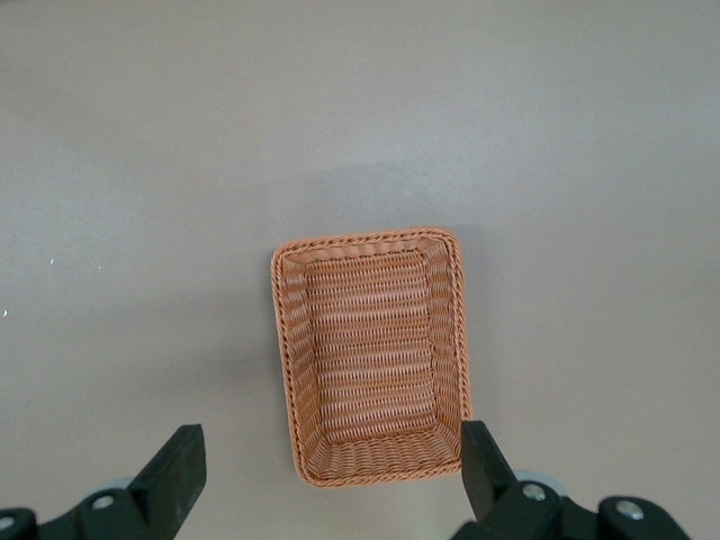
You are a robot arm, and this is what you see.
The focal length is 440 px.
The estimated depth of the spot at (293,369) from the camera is 580 mm.
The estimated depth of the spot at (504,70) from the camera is 589 mm.
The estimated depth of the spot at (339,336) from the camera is 628 mm.
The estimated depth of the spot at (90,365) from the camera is 629 mm.
